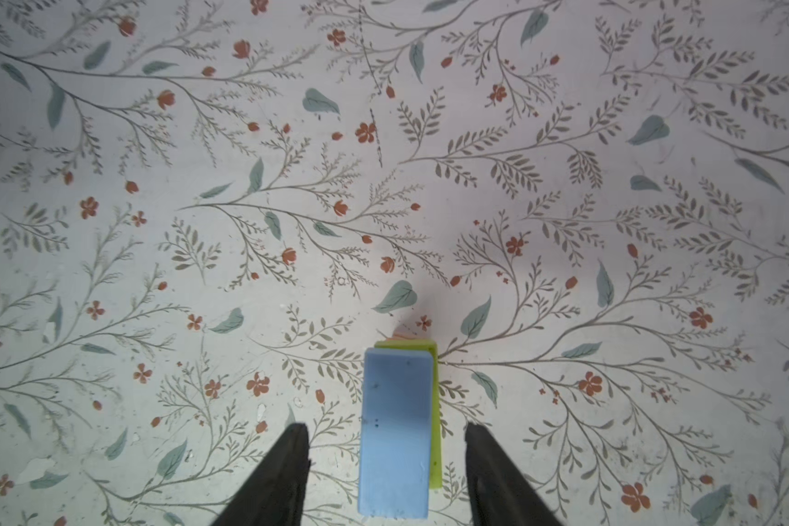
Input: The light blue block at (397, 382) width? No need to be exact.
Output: Close to 3 centimeters.
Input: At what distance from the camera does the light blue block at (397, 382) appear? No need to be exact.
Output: It's roughly 13 centimeters from the lens.
